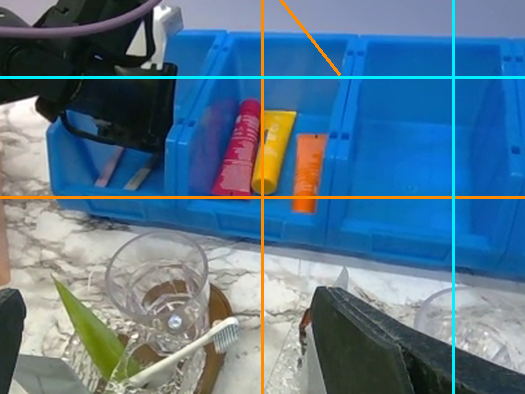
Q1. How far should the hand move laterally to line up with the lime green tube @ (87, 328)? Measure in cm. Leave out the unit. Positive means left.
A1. +6.1

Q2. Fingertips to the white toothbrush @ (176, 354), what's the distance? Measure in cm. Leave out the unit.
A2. 21.8

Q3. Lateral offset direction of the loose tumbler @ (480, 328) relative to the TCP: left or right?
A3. right

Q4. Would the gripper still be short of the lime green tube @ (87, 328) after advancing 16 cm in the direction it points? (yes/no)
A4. no

